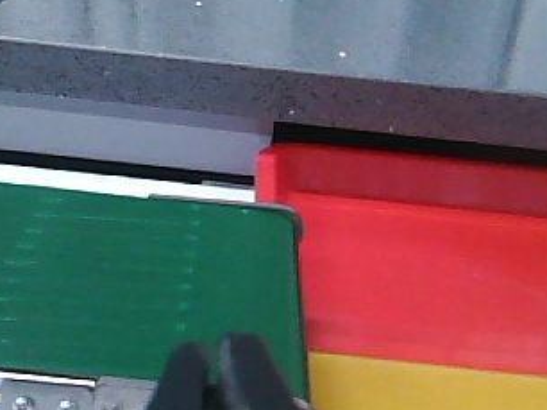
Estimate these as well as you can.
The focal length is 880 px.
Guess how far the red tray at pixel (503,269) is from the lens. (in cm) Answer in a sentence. Judging by eye, the red tray at pixel (503,269) is 56.6 cm from the camera.
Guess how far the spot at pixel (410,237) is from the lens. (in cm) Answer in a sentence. Judging by eye, the spot at pixel (410,237) is 58.9 cm from the camera.
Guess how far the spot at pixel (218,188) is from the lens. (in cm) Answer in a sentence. Judging by eye, the spot at pixel (218,188) is 62.8 cm from the camera.
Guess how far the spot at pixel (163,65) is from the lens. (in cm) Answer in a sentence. Judging by eye, the spot at pixel (163,65) is 58.0 cm from the camera.
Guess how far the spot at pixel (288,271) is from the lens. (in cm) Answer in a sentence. Judging by eye, the spot at pixel (288,271) is 39.7 cm from the camera.
